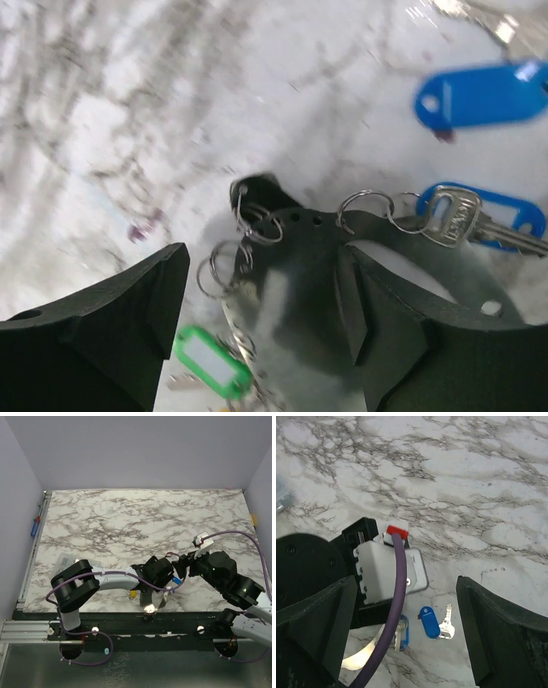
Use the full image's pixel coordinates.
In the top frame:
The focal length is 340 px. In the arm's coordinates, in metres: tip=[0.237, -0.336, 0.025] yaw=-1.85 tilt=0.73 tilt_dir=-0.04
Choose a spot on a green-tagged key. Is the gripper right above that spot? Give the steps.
Green-tagged key: at (213, 360)
Going straight down, the gripper lands at: (261, 252)
Error right in the image ≈ -0.031 m
Error up in the image ≈ -0.066 m
Image right, in the arm's axes = (cos(yaw), sin(yaw)) = (cos(-1.85), sin(-1.85)) = (-0.276, -0.961)
Image up, in the arm's axes = (-sin(yaw), cos(yaw)) = (0.961, -0.276)
Move = error right × image right + error up × image up = -0.031 × (-0.276, -0.961) + (-0.066) × (0.961, -0.276) = (-0.055, 0.048) m
Goal = tip + move = (0.237, -0.336) + (-0.055, 0.048) = (0.182, -0.288) m
Length of the move = √((-0.055)² + 0.048²) = 0.073 m
Lined up (within 0.02 m)? 0.073 ≥ 0.02, so no
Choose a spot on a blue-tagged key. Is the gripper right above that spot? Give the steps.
Blue-tagged key: at (468, 217)
Going straight down, the gripper lands at: (261, 252)
Error right in the image ≈ 0.087 m
Error up in the image ≈ 0.018 m
Image right, in the arm's axes = (cos(yaw), sin(yaw)) = (cos(-1.85), sin(-1.85)) = (-0.276, -0.961)
Image up, in the arm's axes = (-sin(yaw), cos(yaw)) = (0.961, -0.276)
Move = error right × image right + error up × image up = 0.087 × (-0.276, -0.961) + 0.018 × (0.961, -0.276) = (-0.007, -0.089) m
Goal = tip + move = (0.237, -0.336) + (-0.007, -0.089) = (0.230, -0.425) m
Length of the move = √((-0.007)² + (-0.089)²) = 0.089 m
Lined up (within 0.02 m)? 0.089 ≥ 0.02, so no
